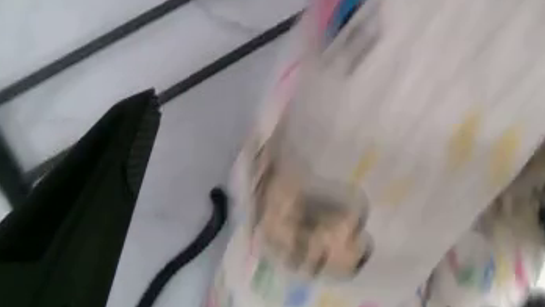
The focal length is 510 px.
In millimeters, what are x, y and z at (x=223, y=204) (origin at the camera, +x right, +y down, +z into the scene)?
(-78, 81, 829)

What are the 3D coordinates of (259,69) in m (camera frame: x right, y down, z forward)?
(-0.023, -0.146, 0.886)

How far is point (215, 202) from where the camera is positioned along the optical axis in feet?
2.72

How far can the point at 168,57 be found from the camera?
877 mm

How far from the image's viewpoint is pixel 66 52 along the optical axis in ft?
2.81

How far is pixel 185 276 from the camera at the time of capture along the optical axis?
0.80m

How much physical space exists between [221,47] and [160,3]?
5.19 inches

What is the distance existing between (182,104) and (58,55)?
21.8cm

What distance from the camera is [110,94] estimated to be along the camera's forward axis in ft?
2.80

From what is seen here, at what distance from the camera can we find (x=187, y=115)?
0.86 meters

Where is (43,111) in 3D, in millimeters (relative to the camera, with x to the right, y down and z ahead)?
(-365, -67, 836)

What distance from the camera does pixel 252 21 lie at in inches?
35.74

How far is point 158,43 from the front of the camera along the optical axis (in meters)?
0.88

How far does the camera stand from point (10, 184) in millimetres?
780

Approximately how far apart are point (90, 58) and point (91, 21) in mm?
69

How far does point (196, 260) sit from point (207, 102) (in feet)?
0.84

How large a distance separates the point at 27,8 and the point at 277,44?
0.42 m

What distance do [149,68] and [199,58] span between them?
0.09 m
